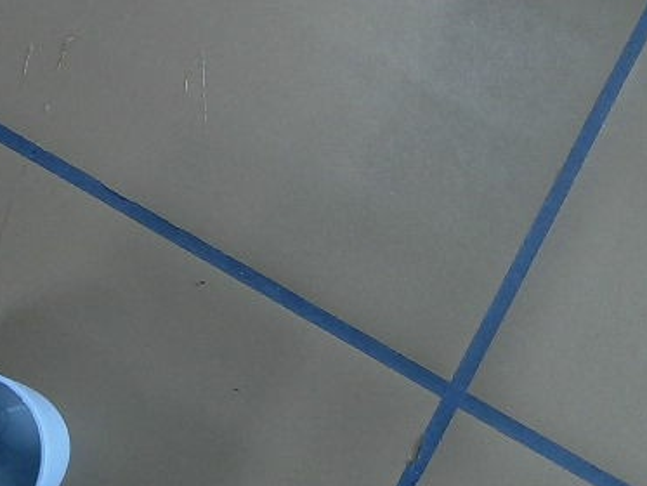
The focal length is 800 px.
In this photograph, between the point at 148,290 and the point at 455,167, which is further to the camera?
the point at 455,167

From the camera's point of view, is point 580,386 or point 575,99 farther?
point 575,99

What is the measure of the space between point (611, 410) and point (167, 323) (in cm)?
25.8

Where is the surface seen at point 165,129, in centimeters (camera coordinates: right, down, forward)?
(-9.6, -6.9, 48.2)

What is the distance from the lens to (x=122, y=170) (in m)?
0.474

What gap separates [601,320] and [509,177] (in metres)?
0.099

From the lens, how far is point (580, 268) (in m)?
0.487

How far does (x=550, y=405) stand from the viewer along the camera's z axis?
46.9 centimetres

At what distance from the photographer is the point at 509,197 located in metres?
0.493

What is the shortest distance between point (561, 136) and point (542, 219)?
5.5 centimetres

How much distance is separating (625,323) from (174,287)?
0.865ft

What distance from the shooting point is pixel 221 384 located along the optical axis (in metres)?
0.454

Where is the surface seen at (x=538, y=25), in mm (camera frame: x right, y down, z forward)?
(136, -139, 517)

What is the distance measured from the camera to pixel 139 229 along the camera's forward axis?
18.42 inches

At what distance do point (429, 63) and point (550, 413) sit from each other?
8.73 inches

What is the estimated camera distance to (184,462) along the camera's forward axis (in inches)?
17.49

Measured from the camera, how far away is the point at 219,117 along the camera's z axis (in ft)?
1.597

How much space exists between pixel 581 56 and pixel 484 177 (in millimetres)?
104

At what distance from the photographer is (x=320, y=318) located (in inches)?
18.39

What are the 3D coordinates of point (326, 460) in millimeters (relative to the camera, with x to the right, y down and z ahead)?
(2, 121, 452)
